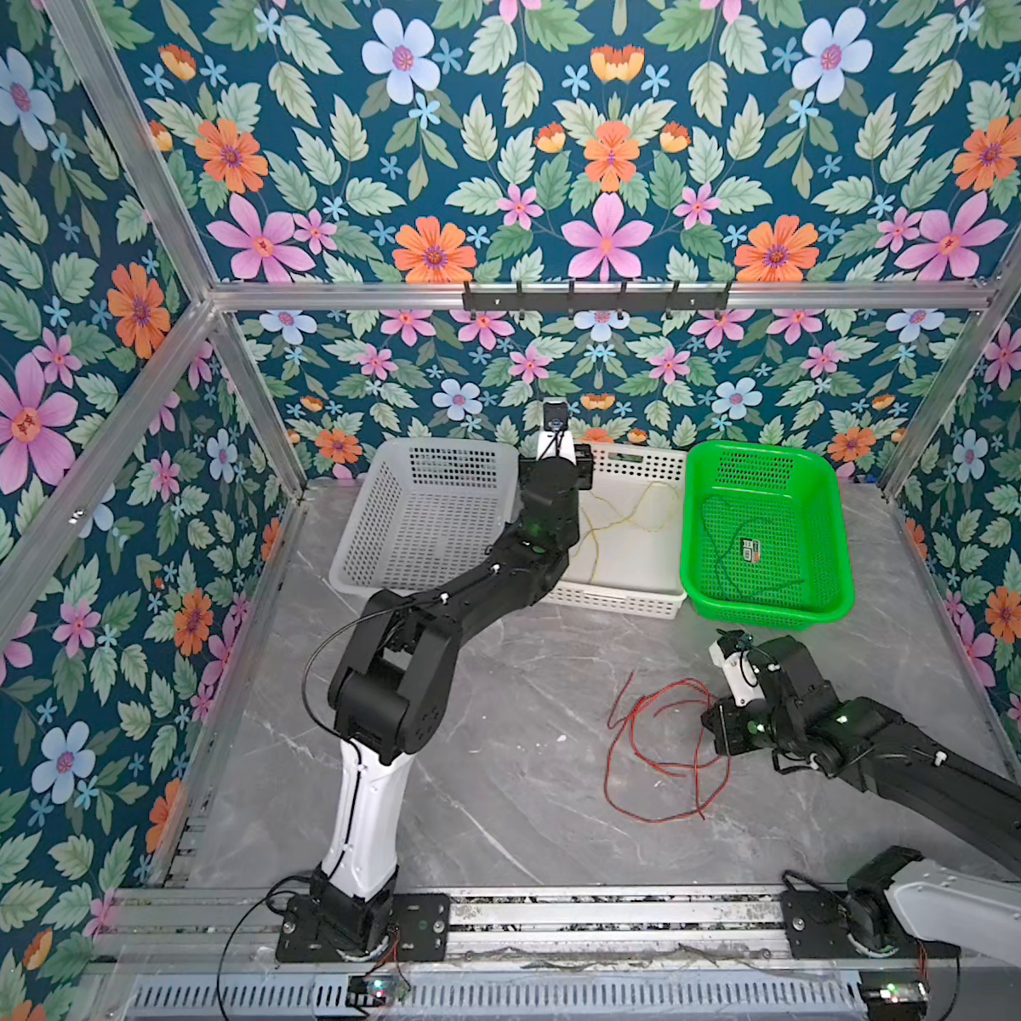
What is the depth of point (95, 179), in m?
0.746
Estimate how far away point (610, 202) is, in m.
0.852
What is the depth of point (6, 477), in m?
0.635
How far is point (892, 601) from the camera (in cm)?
105.6
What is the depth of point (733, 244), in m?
0.901
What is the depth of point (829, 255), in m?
0.916
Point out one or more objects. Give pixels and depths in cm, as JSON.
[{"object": "green cable", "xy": [721, 561], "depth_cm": 109.4}, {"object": "aluminium base rail", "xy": [136, 930], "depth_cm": 76.7}, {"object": "black hook bar", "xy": [520, 299], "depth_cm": 93.4}]
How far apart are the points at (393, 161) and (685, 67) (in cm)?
37.6
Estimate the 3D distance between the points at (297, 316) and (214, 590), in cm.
45.7
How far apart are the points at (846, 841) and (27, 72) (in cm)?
130.1
